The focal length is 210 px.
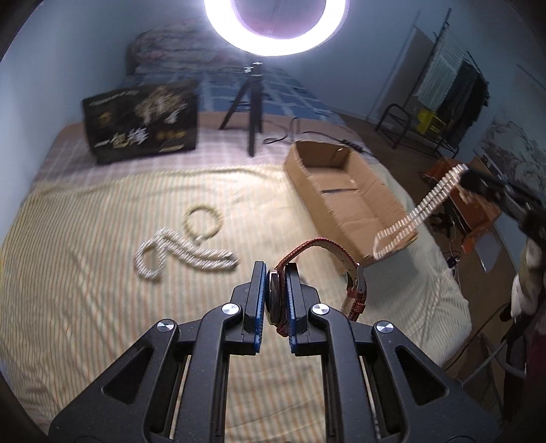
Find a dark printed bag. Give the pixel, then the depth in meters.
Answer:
[143, 125], 0.315 meters

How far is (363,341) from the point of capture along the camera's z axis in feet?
0.21

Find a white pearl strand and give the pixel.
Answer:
[196,261]

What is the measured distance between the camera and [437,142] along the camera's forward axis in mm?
1852

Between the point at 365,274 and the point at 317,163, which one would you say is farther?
the point at 317,163

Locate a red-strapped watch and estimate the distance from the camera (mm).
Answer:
(353, 286), 108 mm

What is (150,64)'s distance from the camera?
0.72 metres

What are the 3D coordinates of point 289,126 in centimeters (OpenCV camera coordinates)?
(4.9, -26.3, 58.2)

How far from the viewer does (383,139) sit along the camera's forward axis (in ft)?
5.82

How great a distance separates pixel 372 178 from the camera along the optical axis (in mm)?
412

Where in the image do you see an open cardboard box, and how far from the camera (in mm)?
(345, 194), 422 mm

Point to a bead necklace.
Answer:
(413, 218)

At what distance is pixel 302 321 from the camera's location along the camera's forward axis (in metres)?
0.07

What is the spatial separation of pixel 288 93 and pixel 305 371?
102.7 cm

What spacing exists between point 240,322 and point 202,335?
1.8 cm

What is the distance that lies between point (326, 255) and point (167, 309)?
239 mm

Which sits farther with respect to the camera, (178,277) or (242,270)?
(242,270)

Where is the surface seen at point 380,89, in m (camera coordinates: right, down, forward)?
(1.131, -1.327, 1.718)

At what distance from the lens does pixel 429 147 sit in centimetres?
231.3

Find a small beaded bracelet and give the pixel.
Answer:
(201,222)

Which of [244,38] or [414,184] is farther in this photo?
[414,184]

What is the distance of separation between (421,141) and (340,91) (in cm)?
144.4

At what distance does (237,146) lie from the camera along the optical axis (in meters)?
0.45
